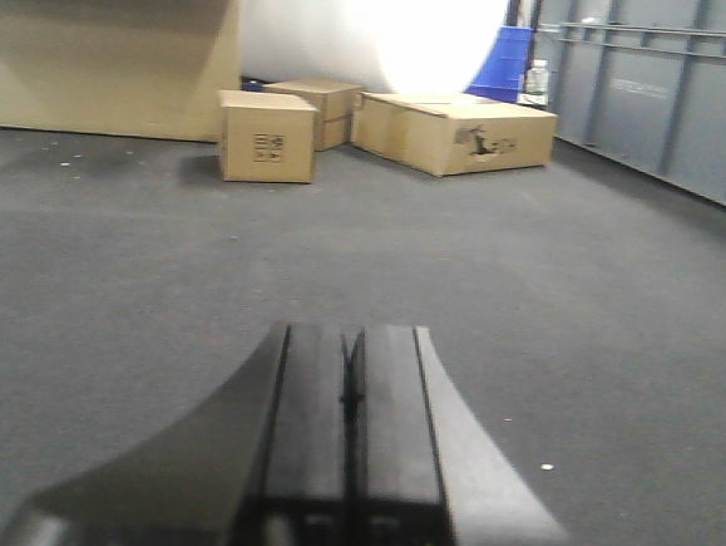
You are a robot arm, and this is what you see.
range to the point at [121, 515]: 6.5 cm
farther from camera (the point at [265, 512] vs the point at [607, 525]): The point at [607, 525]
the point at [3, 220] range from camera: 57.4 cm
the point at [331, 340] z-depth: 11.5 cm
